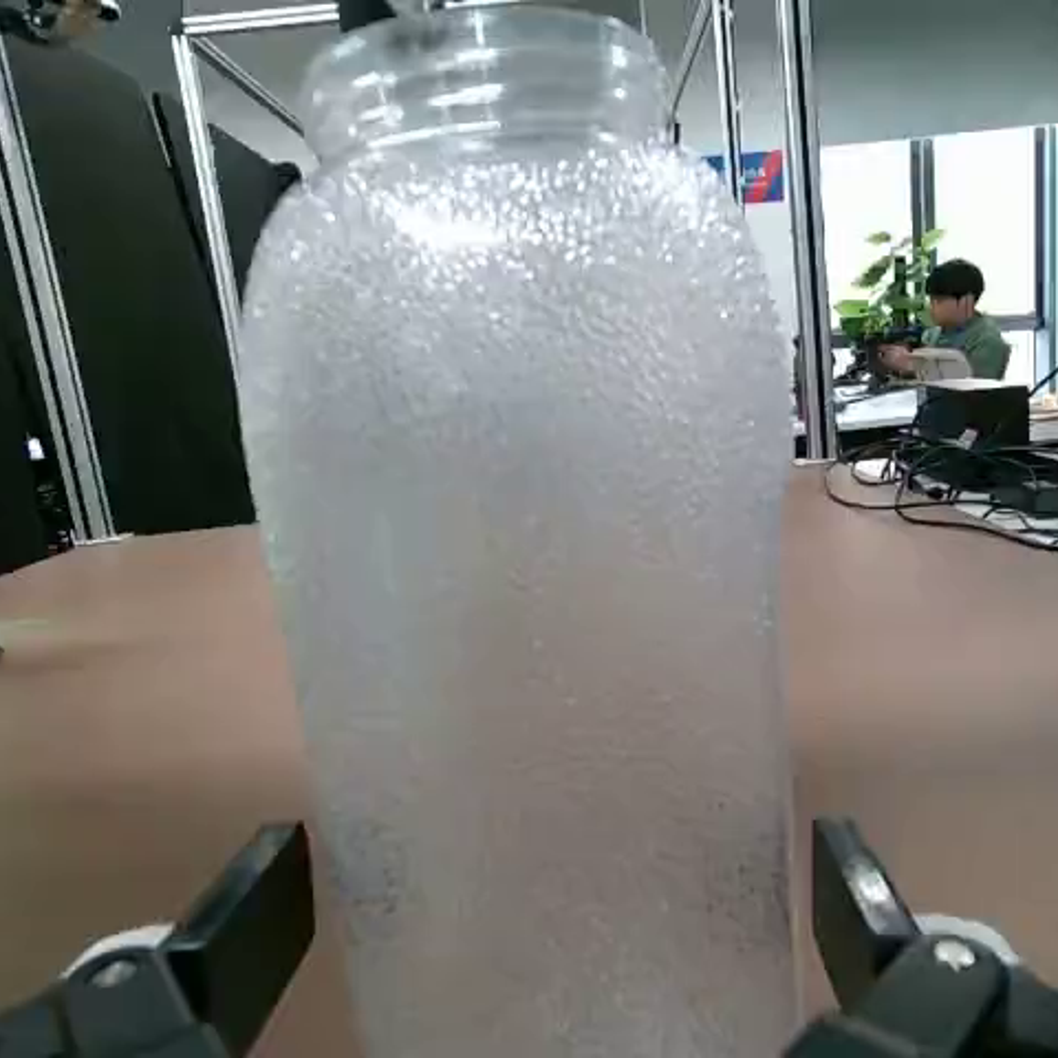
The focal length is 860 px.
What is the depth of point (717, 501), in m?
0.118
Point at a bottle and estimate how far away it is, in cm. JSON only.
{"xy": [516, 364], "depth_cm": 10.4}
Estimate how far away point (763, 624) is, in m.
0.130
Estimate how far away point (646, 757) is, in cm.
11.8
